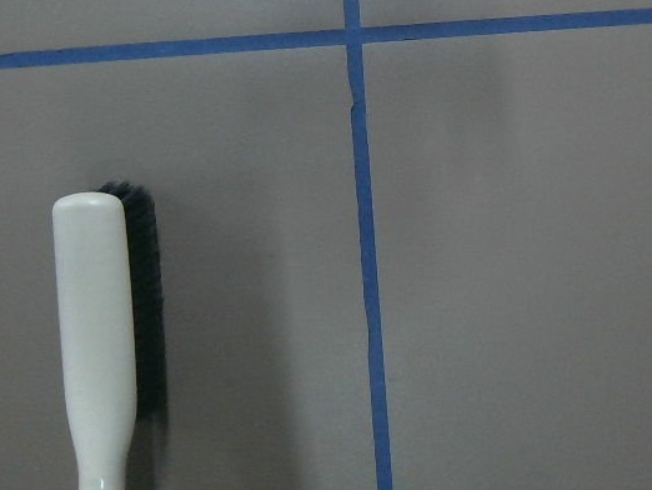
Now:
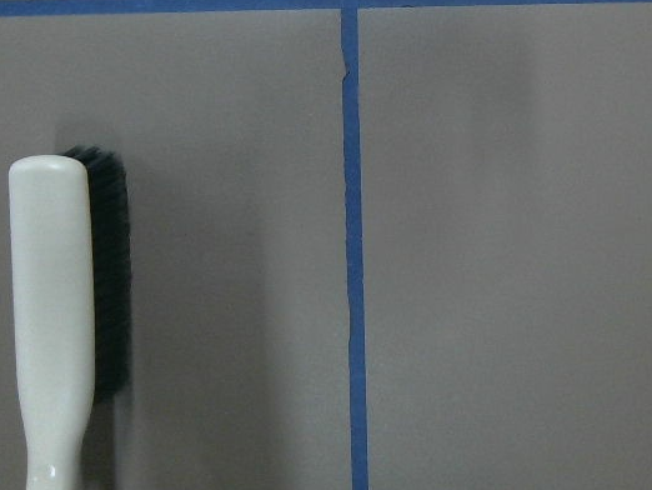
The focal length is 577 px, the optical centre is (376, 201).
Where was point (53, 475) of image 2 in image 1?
[102, 488]
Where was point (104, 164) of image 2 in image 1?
[136, 197]
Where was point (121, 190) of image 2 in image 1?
[150, 221]
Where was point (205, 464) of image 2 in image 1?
[238, 474]
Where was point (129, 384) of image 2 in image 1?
[165, 401]
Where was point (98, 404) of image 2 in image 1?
[139, 422]
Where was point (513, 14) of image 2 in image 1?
[505, 42]
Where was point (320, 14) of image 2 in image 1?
[327, 50]
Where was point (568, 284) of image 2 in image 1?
[569, 288]
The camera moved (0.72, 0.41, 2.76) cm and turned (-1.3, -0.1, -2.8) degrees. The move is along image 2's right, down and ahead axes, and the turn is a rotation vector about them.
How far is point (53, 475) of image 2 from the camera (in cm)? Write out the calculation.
Same point in image 1: (102, 488)
Lens distortion: small
With the camera's turn undone = (102, 488) rotated by (1.3, 0.1, 2.8) degrees = (93, 458)
Disparity in x = 93 − 53 = 40 px
Pixels from centre = 93 − 376 = -283 px
Depth = (focal length × move right − pixels from centre × move ahead) ÷ disparity = (577 × 0.72 − (-283) × 2.76) ÷ 40 = (415.44 − (-781.08)) ÷ 40 = 1196.52 ÷ 40 = 29.9 cm
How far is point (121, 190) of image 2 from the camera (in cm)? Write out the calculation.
Same point in image 1: (150, 221)
Lens distortion: small
With the camera's turn undone = (150, 221) rotated by (1.3, 0.1, 2.8) degrees = (151, 197)
Disparity in x = 151 − 121 = 30 px
Pixels from centre = 151 − 376 = -225 px
Depth = (focal length × move right − pixels from centre × move ahead) ÷ disparity = (577 × 0.72 − (-225) × 2.76) ÷ 30 = (415.44 − (-621)) ÷ 30 = 1036.44 ÷ 30 = 34.5 cm
